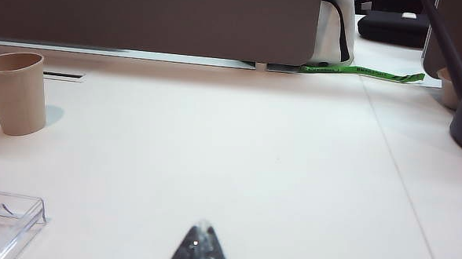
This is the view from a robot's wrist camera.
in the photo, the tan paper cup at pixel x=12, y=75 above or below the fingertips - above
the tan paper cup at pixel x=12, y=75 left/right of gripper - left
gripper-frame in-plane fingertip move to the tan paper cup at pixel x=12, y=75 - 27.2 centimetres to the left and 13.5 centimetres down
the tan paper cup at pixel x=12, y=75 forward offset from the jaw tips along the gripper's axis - 31.6 centimetres
